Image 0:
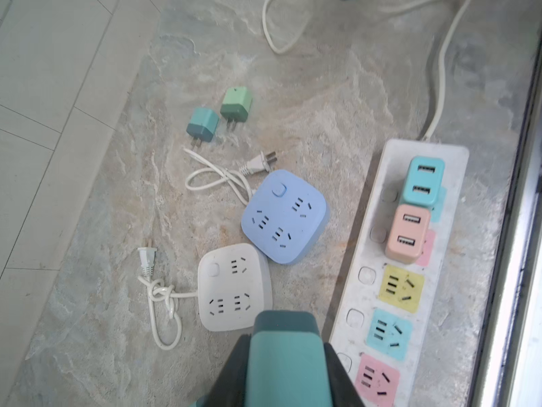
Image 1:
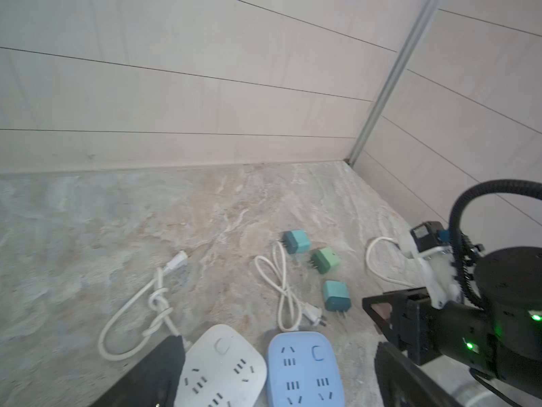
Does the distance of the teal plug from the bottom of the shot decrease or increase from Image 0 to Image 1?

decrease

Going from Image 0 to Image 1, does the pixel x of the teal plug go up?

yes

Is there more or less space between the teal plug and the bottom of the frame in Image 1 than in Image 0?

less

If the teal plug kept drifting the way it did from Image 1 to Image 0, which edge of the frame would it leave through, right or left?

left

